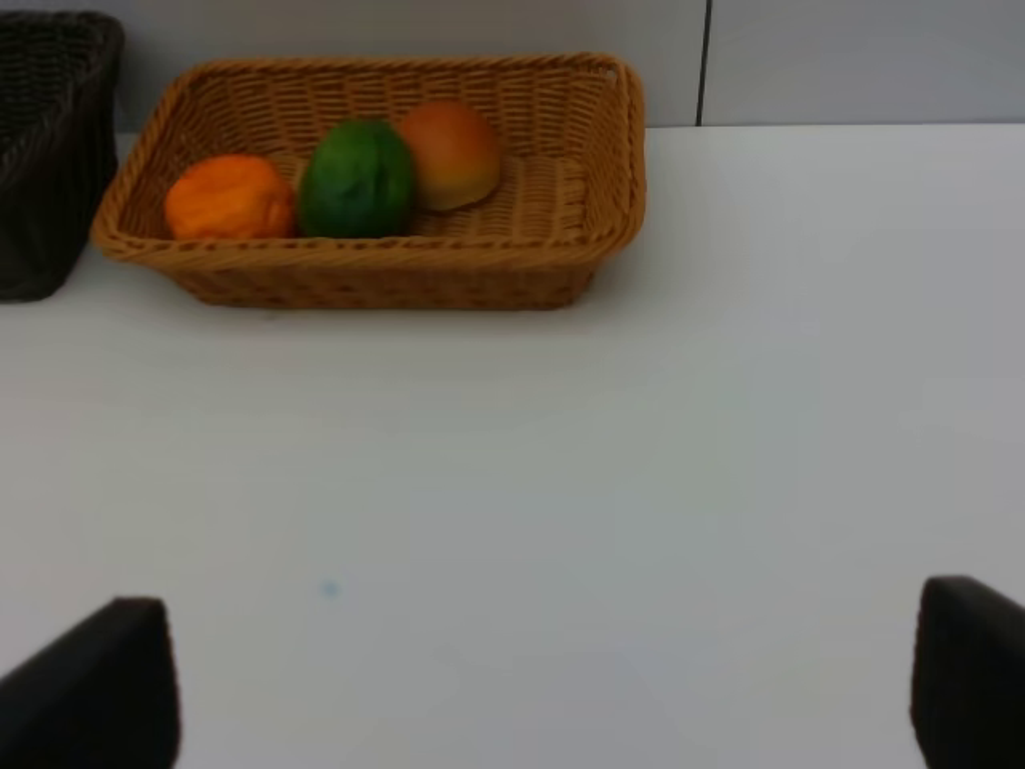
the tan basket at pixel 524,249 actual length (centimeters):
28.9
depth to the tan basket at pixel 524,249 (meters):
0.481
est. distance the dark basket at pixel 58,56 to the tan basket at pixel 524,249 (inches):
13.8
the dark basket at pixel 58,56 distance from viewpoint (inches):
24.2
